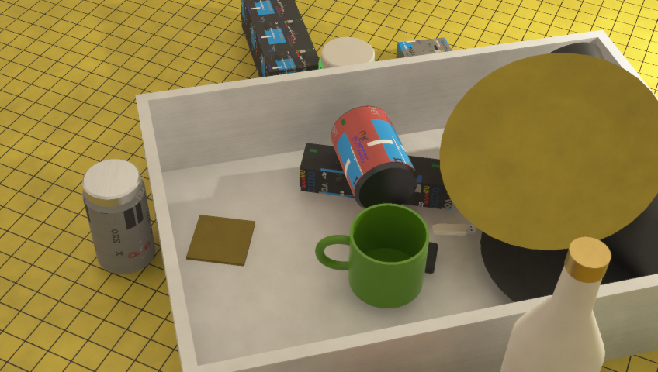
Seen from the camera, the can @ column 373, row 157 lies at a depth of 99.1 centimeters.
The spot at pixel column 545, row 18 has a depth from the camera of 139.7 centimeters.
Between the plug @ column 454, row 229 and the box @ column 277, row 37, the greater distance from the camera belongs to the box.
The distance from the camera to the plate @ column 552, row 150 is 100.6 centimeters.
